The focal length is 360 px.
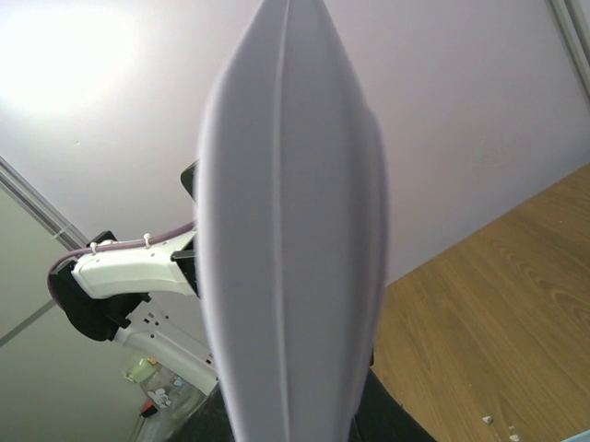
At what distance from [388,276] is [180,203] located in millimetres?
482

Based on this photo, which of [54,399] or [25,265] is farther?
[54,399]

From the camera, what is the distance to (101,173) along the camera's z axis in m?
0.727

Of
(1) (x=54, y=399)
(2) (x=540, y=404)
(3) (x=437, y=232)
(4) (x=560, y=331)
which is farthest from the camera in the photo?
(1) (x=54, y=399)

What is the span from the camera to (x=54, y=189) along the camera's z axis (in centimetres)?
74.0

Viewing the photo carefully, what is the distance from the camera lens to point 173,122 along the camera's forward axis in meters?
0.692

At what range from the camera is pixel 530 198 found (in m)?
0.691

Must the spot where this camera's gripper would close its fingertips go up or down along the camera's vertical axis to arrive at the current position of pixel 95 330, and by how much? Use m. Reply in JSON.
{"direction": "down", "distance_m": 0.108}

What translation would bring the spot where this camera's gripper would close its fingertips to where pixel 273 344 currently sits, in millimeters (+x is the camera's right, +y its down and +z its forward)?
(-4, -14, -39)

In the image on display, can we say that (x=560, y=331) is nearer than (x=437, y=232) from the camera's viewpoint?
Yes

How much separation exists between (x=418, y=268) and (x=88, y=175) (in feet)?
2.301

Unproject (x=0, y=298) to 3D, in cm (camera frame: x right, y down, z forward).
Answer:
(-72.3, 18.7, 87.2)

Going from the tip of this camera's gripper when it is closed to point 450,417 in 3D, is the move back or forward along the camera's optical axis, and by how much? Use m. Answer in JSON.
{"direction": "forward", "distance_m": 0.362}

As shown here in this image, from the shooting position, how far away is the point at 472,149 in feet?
2.344

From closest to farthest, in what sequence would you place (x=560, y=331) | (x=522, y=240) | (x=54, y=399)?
(x=560, y=331) → (x=522, y=240) → (x=54, y=399)

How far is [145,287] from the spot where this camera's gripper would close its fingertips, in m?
0.364

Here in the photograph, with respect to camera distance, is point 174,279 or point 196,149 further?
point 196,149

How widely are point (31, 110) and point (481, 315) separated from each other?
0.878 metres

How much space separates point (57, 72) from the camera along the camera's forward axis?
658mm

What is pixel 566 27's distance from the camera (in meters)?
0.623

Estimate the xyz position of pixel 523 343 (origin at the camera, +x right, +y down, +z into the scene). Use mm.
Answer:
(301, 162, 474)

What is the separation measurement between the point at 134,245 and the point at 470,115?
635 millimetres

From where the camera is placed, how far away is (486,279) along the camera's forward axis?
603 mm

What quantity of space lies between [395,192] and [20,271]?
880 mm

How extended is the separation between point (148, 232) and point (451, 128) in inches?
25.85

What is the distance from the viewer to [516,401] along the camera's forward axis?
423mm

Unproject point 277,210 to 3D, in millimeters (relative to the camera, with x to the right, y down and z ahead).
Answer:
(-3, -2, 61)
